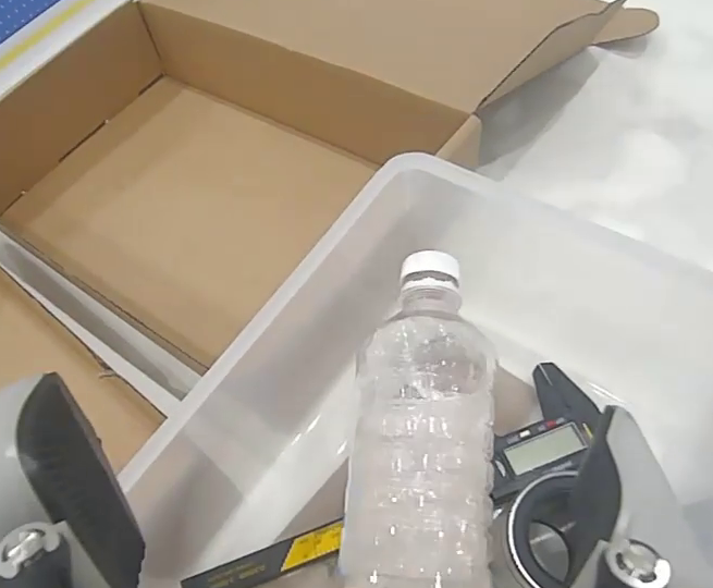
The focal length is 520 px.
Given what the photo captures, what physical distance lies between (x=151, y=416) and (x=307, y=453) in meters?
0.10

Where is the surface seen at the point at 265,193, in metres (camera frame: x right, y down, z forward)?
(-0.068, -0.074, 0.402)

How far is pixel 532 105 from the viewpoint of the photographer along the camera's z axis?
43.1 centimetres

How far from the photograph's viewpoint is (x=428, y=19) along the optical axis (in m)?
0.45

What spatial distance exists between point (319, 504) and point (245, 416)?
0.230 feet

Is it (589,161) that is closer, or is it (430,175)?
(430,175)

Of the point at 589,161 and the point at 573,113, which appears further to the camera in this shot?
the point at 573,113

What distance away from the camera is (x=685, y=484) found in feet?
0.83

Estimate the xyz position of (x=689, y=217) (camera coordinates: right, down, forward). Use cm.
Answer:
(21.8, -5.0, 35.5)

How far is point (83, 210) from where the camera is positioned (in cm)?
41.2

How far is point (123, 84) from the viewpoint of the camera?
469 millimetres

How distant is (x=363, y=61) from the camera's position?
1.225 feet

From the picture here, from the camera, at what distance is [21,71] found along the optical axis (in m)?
2.10

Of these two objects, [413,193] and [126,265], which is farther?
[126,265]

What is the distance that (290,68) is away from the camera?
1.305 feet

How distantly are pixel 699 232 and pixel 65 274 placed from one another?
431 millimetres

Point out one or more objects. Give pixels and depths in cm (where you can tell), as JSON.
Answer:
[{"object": "clear plastic bottle", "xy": [425, 493]}, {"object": "metal bearing ring", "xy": [540, 550]}, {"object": "black digital caliper", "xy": [545, 446], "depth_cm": 25.7}]

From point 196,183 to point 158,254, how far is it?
0.07 meters
